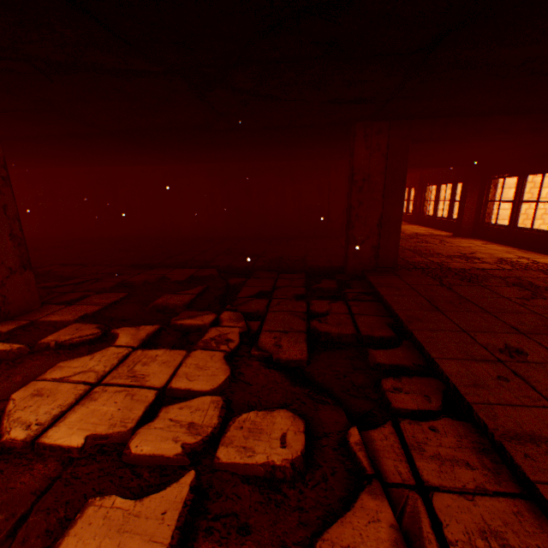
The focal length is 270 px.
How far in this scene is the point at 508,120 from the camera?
14.9ft

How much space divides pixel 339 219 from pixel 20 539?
1002cm

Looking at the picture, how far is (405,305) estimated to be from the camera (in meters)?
3.63

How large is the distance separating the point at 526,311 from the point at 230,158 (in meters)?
8.14

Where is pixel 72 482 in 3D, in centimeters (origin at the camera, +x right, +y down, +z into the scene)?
(-111, 115, 151)

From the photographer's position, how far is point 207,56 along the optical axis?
240 centimetres

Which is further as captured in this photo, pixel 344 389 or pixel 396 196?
pixel 396 196

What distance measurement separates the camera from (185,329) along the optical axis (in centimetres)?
327

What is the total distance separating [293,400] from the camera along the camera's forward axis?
2113 millimetres

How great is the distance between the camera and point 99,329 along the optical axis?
3137mm

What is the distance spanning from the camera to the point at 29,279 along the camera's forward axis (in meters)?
3.69

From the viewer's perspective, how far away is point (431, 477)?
1472 millimetres

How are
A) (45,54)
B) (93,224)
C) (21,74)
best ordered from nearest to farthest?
(45,54), (21,74), (93,224)

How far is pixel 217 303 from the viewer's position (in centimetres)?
409

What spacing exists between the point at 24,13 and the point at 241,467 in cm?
290

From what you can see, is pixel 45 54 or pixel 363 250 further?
pixel 363 250

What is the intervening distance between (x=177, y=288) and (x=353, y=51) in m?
4.01

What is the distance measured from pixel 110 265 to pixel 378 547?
670 cm

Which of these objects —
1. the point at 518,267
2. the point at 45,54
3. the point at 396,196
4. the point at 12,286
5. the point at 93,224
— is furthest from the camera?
the point at 93,224

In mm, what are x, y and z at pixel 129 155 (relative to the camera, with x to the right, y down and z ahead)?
(-4128, -3393, 7840)

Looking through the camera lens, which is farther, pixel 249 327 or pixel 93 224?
pixel 93 224

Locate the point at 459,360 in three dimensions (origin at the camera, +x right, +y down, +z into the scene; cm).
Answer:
(162, 75, 239)

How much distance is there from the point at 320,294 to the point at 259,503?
332cm
